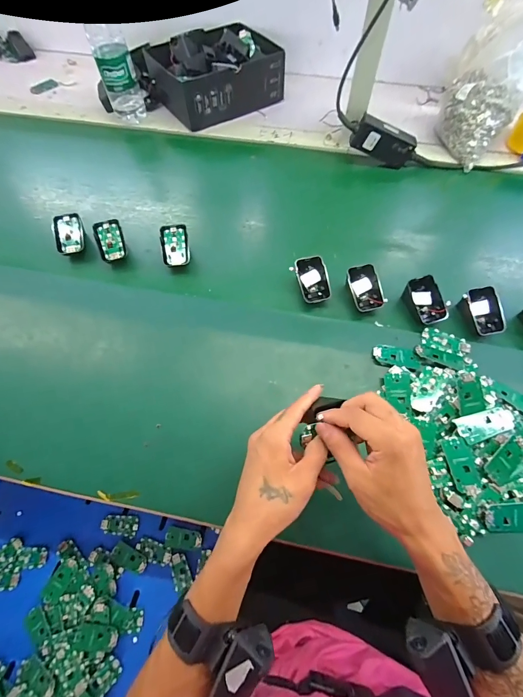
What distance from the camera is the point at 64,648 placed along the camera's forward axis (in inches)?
19.73

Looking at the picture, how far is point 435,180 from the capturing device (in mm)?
664

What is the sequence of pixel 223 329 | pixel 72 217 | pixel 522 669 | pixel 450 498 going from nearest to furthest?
pixel 522 669 < pixel 450 498 < pixel 223 329 < pixel 72 217

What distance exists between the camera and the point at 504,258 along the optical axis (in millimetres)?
555

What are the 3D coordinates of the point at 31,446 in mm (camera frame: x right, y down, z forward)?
(-289, 124, 413)

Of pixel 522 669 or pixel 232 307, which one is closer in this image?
pixel 522 669

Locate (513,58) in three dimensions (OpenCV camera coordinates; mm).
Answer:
(381, -439, 498)

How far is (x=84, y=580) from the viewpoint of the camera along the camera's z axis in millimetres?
546

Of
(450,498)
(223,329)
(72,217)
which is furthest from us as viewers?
(72,217)

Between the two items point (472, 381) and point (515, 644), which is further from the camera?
point (472, 381)

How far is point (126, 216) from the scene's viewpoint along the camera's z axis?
593mm

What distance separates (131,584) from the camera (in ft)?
1.793

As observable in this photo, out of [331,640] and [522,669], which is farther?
[331,640]

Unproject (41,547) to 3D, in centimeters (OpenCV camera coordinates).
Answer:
(-38.2, 34.5, 57.1)

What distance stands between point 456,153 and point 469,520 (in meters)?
0.651

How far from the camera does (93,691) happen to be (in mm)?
485

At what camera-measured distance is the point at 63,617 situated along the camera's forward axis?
0.525 metres

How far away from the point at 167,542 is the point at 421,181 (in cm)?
82.7

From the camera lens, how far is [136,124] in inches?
28.15

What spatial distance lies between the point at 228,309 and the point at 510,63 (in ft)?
1.862

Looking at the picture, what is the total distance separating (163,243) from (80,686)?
67.4 centimetres

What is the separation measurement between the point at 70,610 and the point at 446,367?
68.4 centimetres

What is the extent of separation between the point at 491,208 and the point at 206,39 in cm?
70.6
